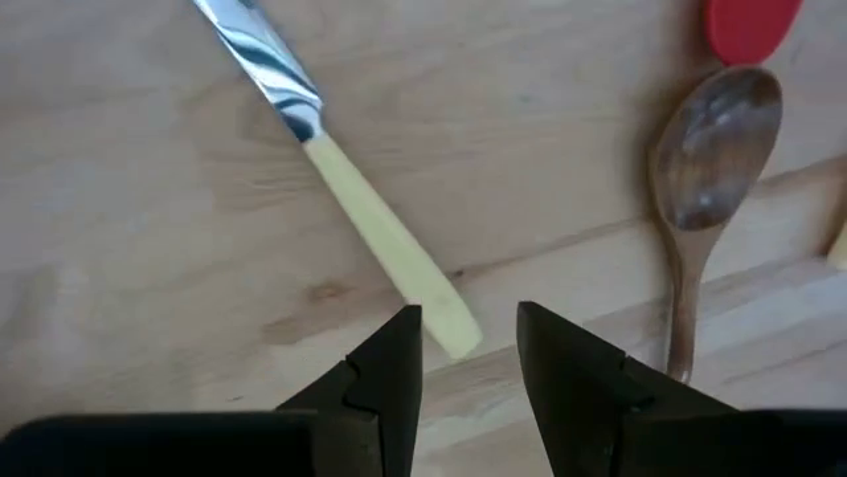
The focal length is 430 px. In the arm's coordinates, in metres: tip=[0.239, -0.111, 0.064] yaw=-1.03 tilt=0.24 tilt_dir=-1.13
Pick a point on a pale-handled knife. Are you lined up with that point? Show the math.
Pale-handled knife: pixel (384, 245)
Going straight down, the gripper lands at: (413, 231)
Gap right in the image ≈ -0.012 m
Gap up in the image ≈ -0.004 m
Image right, in the arm's axes = (cos(yaw), sin(yaw)) = (cos(-1.03), sin(-1.03)) = (0.515, -0.857)
Image up, in the arm's axes = (-sin(yaw), cos(yaw)) = (0.857, 0.515)
Move = gap right × image right + gap up × image up = -0.012 × (0.515, -0.857) + (-0.004) × (0.857, 0.515) = (-0.010, 0.008) m
Target = tip + move = (0.239, -0.111) + (-0.010, 0.008) = (0.229, -0.103) m
Distance to move = √((-0.010)² + 0.008²) = 0.013 m
Lined up (within 0.02 m)? 0.013 < 0.02, so yes
